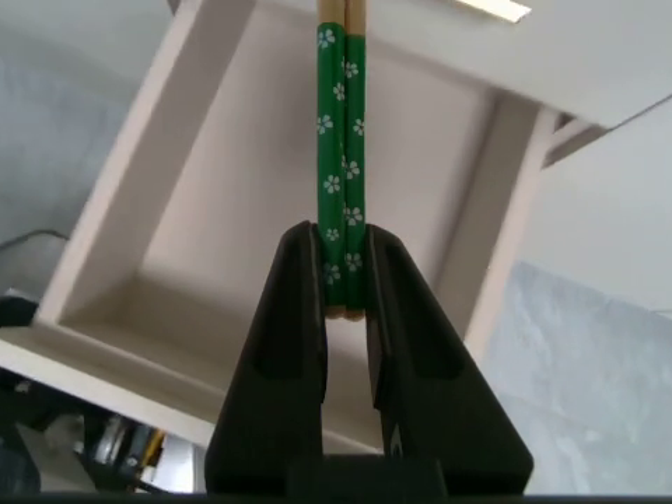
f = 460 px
nearest pick (point (x=52, y=109), point (x=452, y=86)):
Point (x=452, y=86)
point (x=403, y=67)–point (x=653, y=51) distance:
0.30 m
distance camera to point (x=403, y=67):
0.54 m
